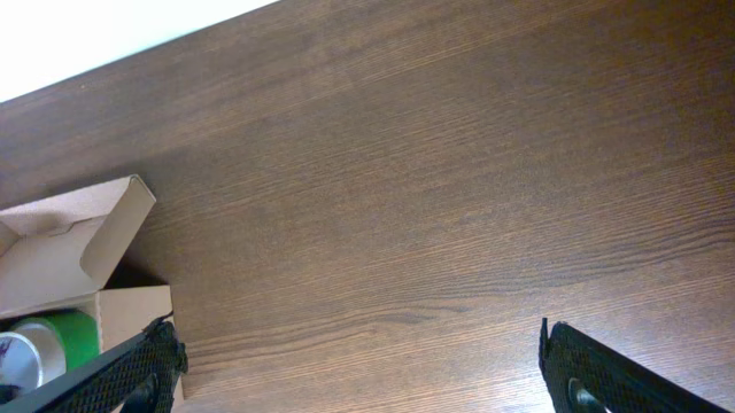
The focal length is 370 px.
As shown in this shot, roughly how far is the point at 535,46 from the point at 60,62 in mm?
596

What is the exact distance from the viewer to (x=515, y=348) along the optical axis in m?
0.37

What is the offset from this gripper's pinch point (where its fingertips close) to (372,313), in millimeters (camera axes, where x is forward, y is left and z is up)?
(305, -9, -82)

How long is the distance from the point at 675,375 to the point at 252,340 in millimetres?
426

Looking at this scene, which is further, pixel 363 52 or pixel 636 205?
pixel 363 52

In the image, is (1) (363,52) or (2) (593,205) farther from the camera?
(1) (363,52)

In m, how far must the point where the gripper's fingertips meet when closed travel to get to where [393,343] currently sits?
0.32

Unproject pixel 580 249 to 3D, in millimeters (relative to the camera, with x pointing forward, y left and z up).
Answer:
(378, -221, -45)

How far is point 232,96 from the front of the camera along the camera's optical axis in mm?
466

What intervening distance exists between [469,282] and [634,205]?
0.18 meters

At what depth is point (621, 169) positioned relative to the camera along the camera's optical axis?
0.38 meters

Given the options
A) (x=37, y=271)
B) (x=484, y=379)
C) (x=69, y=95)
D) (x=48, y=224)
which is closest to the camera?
(x=484, y=379)

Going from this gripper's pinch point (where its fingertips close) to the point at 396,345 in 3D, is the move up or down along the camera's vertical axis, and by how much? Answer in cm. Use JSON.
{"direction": "down", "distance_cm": 11.3}

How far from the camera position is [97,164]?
1.586 feet

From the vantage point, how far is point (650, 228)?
37.0cm

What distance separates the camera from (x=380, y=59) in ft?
1.45

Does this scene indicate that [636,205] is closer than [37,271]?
Yes

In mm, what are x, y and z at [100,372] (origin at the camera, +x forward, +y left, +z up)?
(67, 48, -30)

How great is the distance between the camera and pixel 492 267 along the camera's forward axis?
0.39m

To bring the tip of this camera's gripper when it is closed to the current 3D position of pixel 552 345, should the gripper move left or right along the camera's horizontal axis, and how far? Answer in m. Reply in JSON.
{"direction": "right", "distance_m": 0.047}

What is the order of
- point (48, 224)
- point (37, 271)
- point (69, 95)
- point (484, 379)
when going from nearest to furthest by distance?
point (484, 379) < point (37, 271) < point (48, 224) < point (69, 95)

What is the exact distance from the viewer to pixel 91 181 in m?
0.48

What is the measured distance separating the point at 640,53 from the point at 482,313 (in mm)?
327

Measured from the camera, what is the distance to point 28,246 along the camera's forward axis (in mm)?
456

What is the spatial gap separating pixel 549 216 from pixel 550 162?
0.06 m

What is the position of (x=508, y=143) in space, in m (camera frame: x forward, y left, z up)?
(0.405, -0.157, 0.067)
